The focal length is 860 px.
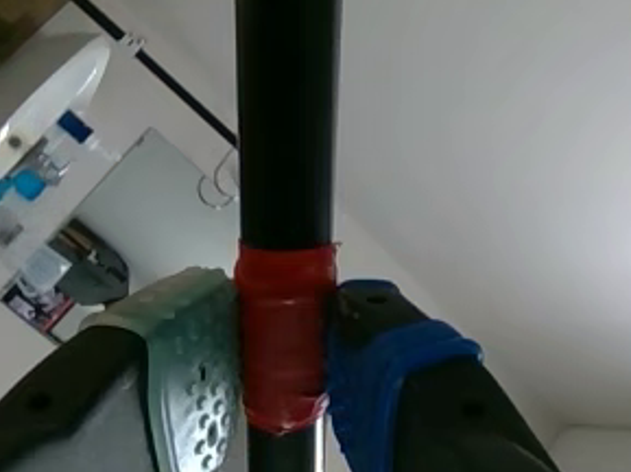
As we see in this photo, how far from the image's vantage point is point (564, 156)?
1.768 metres

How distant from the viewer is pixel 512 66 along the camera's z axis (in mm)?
1660

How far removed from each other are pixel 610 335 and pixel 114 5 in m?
1.609

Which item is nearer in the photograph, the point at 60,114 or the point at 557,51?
the point at 557,51

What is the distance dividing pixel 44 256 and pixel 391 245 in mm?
984

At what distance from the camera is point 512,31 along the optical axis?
5.205 feet

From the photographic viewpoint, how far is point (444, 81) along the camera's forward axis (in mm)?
1823

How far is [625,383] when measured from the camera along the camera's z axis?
92.35 inches

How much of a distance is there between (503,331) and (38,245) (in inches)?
52.86

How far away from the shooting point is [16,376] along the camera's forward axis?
2.220 meters

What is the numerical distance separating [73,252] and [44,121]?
359 mm

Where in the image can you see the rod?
(287,22)

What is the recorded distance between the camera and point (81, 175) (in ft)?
7.682

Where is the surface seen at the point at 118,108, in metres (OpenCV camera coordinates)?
(-0.546, -0.353, 2.437)

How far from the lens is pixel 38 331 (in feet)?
7.377

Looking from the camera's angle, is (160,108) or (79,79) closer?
(79,79)

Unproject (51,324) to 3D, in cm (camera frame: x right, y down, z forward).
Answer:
(-69.2, 23.4, 227.3)

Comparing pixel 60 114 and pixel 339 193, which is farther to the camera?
pixel 339 193
